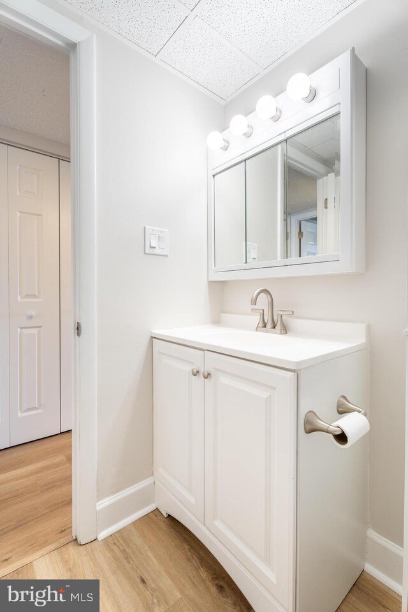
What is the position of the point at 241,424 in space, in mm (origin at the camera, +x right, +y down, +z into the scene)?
(119, 381, 953)

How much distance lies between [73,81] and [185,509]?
1.77 metres

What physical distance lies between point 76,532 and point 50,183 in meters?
2.14

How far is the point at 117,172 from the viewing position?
1293 mm

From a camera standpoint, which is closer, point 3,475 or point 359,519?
point 359,519

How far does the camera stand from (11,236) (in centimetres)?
200

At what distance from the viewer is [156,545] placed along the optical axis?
3.92 ft

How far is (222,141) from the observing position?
1526mm

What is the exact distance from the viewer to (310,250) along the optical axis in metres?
1.22

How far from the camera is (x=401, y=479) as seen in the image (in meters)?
1.05

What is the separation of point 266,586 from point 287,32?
6.61 feet

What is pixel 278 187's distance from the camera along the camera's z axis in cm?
134

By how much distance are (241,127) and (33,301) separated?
1753 millimetres

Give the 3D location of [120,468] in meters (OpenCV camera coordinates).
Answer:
(-0.37, 0.72, 1.32)

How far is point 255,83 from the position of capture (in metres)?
1.52

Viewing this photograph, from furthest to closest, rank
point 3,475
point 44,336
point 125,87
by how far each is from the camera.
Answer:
point 44,336
point 3,475
point 125,87

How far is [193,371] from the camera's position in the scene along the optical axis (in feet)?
3.73

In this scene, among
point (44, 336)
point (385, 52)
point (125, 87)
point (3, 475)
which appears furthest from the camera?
point (44, 336)

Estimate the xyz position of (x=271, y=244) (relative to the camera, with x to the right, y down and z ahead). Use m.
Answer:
(0.32, -0.29, 1.38)

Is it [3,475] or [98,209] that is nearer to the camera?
[98,209]

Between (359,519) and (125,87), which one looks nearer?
(359,519)

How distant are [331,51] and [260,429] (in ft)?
4.85

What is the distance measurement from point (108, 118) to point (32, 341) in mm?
1571
